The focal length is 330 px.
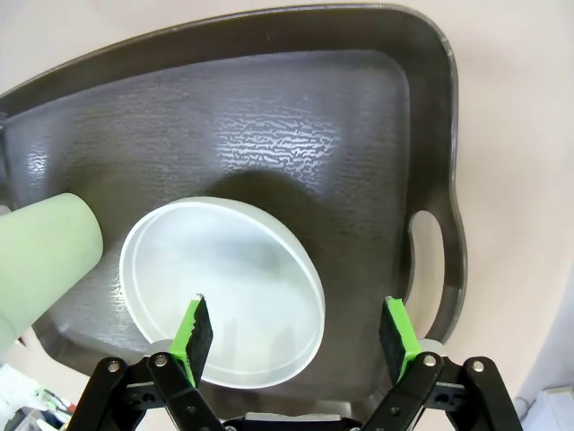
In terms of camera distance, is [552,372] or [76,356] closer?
[76,356]

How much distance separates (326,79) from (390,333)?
12.7cm

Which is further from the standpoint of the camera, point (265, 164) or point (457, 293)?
point (265, 164)

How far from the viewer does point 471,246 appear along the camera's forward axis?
17.9 cm

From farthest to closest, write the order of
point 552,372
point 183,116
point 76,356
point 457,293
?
point 552,372, point 76,356, point 183,116, point 457,293

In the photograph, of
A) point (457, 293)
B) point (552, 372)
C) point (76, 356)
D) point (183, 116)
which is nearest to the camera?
point (457, 293)

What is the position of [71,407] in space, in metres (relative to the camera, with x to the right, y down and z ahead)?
(-0.605, 0.508, 0.644)

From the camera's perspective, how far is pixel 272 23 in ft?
0.441

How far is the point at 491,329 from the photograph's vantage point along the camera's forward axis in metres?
0.197

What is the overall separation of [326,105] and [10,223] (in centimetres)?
20.2

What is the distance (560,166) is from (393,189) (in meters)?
0.112

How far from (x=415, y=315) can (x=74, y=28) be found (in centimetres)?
32.1

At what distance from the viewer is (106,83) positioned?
180 mm

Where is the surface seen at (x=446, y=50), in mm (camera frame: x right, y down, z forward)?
(69, -76, 120)

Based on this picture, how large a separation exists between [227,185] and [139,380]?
12.4cm

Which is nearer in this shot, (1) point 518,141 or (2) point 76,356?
(1) point 518,141

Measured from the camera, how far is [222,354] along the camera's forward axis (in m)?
0.190

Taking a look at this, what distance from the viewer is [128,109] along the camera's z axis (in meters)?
0.184

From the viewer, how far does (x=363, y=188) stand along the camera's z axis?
176mm

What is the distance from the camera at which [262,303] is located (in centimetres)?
20.1

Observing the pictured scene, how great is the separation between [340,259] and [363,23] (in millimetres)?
131

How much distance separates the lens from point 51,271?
0.540 ft

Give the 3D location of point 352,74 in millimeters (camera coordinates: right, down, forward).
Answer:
(32, -76, 156)
